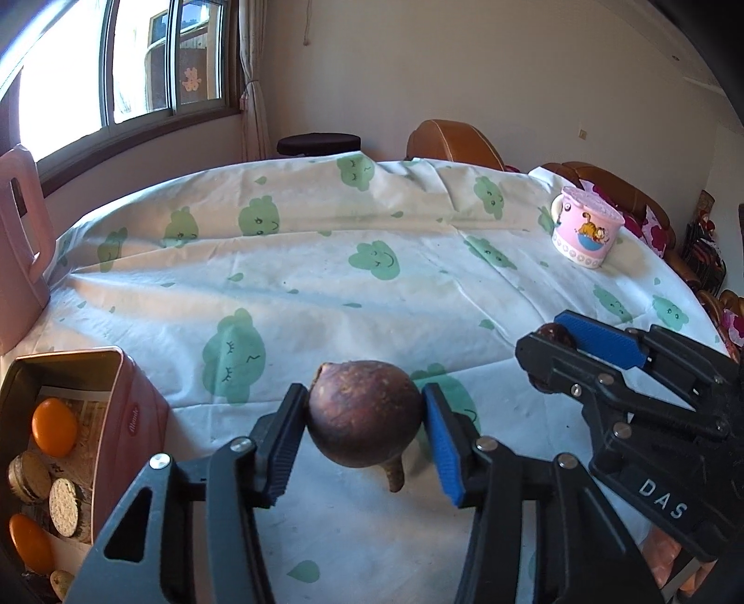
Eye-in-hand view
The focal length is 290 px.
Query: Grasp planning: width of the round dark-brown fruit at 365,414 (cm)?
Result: 4.3 centimetres
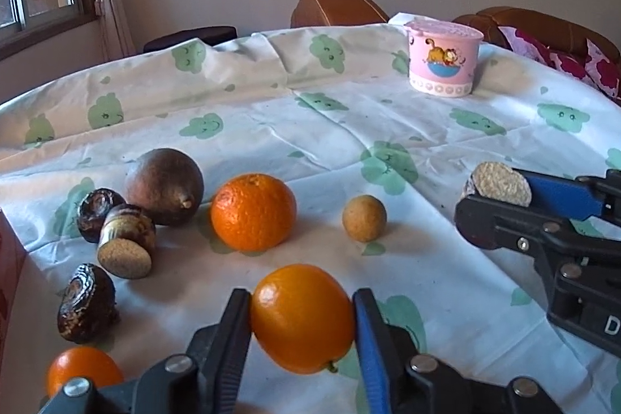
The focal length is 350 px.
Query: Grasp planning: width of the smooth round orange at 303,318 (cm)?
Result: 3.3 centimetres
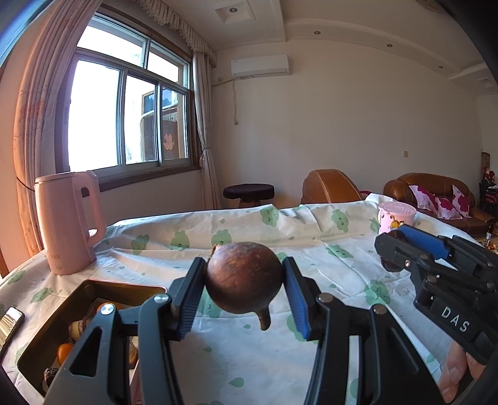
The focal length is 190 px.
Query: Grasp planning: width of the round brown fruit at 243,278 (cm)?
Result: 4.3 centimetres
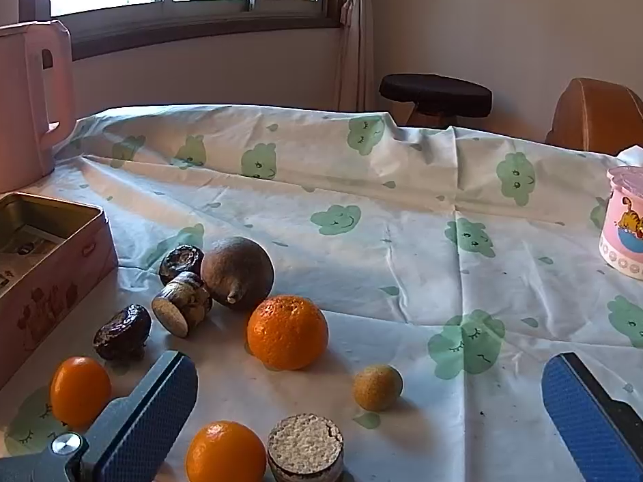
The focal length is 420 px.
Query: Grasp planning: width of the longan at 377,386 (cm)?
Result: 2.6 centimetres
